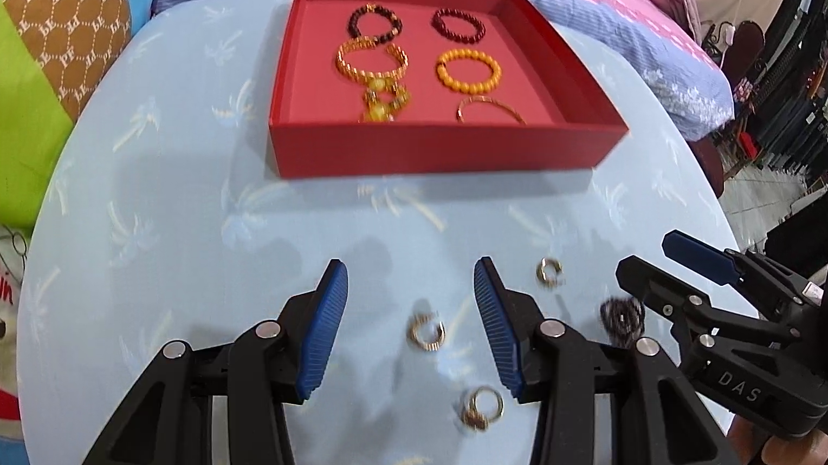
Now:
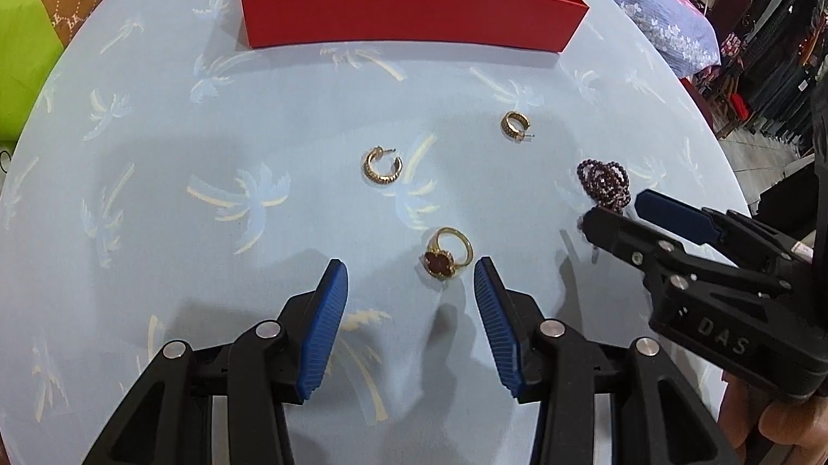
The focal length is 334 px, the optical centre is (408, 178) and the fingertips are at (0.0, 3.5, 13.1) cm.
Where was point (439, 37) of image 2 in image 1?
[479, 170]
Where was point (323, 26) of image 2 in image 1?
[359, 162]
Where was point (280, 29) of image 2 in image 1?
[313, 163]
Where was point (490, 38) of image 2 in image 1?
[528, 167]
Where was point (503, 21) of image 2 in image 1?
[545, 153]
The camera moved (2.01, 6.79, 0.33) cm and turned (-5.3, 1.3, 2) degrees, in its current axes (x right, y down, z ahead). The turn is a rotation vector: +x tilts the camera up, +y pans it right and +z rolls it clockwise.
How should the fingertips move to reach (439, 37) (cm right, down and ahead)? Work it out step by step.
In image 1: (479, 170)
Lens distortion: too large to triangulate
Depth ≈ 21.1 cm
Right of the camera ≈ 2.1 cm
Down from the camera ≈ -9.5 cm
From the fingertips = (right, down, depth) - fingertips = (2.1, -9.5, 21.1) - (0.0, 3.5, 13.1) = (2.1, -13.0, 8.0) cm
Would the fingertips close on that exact spot? no
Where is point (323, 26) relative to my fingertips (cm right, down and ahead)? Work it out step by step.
In image 1: (359, 162)
Lens distortion: too large to triangulate
Depth ≈ 18.3 cm
Right of the camera ≈ -5.2 cm
Down from the camera ≈ -9.2 cm
From the fingertips = (right, down, depth) - fingertips = (-5.2, -9.2, 18.3) - (0.0, 3.5, 13.1) = (-5.2, -12.7, 5.2) cm
Would the fingertips close on that exact spot? no
